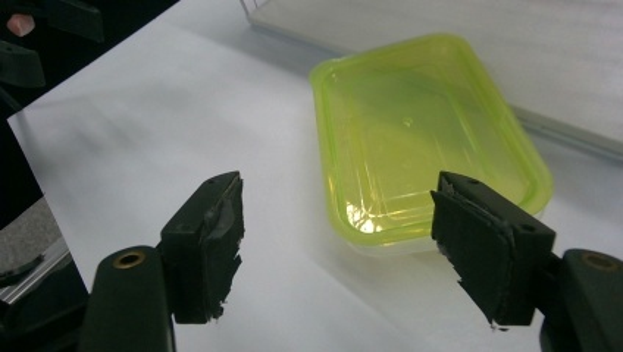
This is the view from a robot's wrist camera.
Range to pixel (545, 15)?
Its depth is about 26.0 cm.

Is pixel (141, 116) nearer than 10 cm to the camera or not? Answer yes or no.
no

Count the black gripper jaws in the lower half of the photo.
There are two black gripper jaws.

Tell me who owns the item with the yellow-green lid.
Can't tell from the photo

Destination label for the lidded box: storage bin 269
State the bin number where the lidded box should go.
Bin 269

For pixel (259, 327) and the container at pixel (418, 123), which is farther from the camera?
I'd go with the container at pixel (418, 123).

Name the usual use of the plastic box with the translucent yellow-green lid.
Storing food

